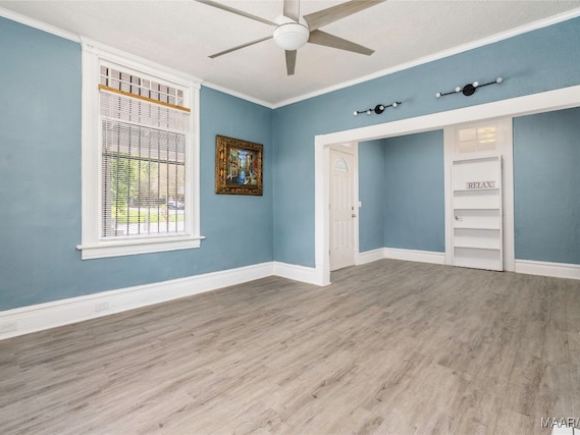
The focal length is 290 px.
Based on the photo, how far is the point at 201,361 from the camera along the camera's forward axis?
2.32m

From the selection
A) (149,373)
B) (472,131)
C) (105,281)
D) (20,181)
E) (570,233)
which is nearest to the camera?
(149,373)

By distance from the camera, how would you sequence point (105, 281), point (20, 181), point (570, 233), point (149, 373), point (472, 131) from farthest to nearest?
point (472, 131)
point (570, 233)
point (105, 281)
point (20, 181)
point (149, 373)

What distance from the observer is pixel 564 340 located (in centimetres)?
272

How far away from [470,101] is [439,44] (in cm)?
74

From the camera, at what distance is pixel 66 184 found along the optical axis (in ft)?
9.81

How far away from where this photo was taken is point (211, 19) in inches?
110

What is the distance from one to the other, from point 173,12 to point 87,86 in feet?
4.33

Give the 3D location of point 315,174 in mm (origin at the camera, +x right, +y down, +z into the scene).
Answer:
(415, -710, 4740)

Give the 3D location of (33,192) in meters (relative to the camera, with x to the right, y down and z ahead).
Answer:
(-2.60, -0.26, 2.79)

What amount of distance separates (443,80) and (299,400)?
3.73 meters

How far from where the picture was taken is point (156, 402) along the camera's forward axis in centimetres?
180

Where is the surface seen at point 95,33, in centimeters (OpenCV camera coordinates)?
(-210, -198, 299)

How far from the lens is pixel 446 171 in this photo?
629cm

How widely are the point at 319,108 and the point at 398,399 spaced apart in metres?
4.09

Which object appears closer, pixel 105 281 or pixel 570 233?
pixel 105 281

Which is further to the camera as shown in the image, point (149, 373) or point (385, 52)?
point (385, 52)

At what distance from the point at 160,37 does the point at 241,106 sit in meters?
1.80

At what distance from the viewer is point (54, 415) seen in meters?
1.68

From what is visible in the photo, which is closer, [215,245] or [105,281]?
[105,281]

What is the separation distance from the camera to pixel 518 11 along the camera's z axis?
279 cm

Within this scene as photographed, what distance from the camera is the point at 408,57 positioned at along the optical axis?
3603 millimetres

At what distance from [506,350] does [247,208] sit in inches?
148
